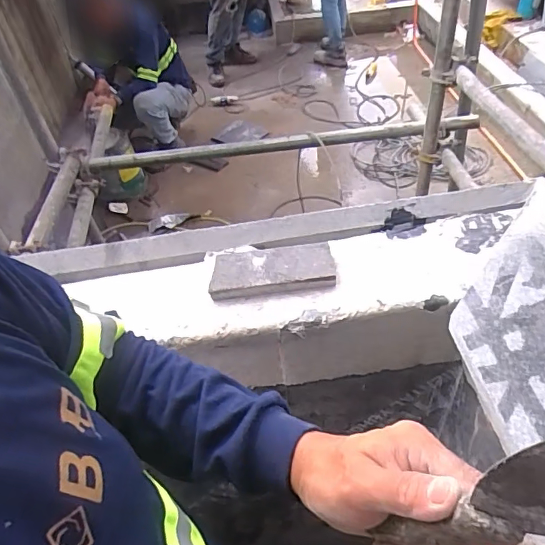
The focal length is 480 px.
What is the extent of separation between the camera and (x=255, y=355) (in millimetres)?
567

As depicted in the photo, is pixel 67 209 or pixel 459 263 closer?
pixel 459 263

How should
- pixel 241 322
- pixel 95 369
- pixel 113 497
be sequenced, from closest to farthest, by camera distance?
pixel 113 497, pixel 95 369, pixel 241 322

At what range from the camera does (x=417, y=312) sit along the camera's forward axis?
547 millimetres

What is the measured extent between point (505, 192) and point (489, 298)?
8.19 inches

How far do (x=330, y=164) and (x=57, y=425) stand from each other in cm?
274.7

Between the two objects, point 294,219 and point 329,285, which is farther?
point 294,219

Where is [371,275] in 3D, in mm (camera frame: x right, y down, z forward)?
(120, 4, 580)

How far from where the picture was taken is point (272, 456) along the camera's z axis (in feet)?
1.047

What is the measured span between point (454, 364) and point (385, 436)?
0.399m

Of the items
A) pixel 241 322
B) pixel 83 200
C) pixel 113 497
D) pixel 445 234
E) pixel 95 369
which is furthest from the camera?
pixel 83 200

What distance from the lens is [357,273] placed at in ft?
1.933

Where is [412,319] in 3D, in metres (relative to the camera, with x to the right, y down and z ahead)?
(0.163, 0.054, 0.554)

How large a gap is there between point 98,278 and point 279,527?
2.293ft

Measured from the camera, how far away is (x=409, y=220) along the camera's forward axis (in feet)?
2.112

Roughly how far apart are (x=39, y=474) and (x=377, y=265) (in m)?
0.452

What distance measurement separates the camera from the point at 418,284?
559 millimetres

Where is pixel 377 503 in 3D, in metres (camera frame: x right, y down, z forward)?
(0.056, 0.123, 0.255)

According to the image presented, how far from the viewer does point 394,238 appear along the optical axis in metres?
0.628

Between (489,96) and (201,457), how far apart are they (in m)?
1.322

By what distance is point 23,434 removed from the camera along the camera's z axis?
9.05 inches

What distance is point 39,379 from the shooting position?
0.259 m

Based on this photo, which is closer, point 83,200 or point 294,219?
point 294,219
